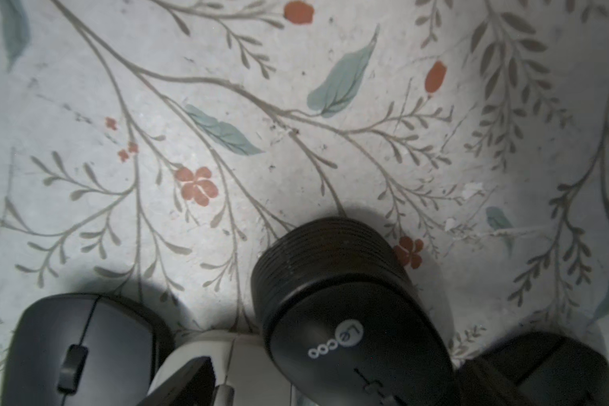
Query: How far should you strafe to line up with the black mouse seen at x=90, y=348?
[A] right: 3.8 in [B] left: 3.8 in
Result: [B]
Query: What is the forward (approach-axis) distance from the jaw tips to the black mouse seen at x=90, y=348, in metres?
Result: 0.008 m
